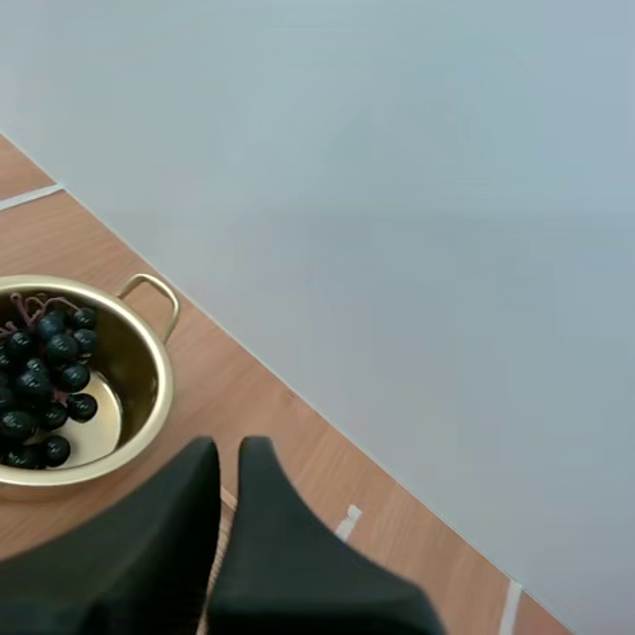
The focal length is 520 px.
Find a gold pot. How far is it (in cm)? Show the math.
Pixel: (130, 364)
Opposite edges: (18, 276), (20, 499)
Size in pixels = sqrt((20 - 18)^2 + (499 - 276)^2) = 223 px
Real size ≈ 15.3 cm
Distance = focal length * real size / size in pixels = 520 * 15.3 / 223 = 35.7 cm
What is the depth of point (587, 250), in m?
0.332
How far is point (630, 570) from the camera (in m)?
0.419
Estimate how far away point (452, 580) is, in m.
0.454
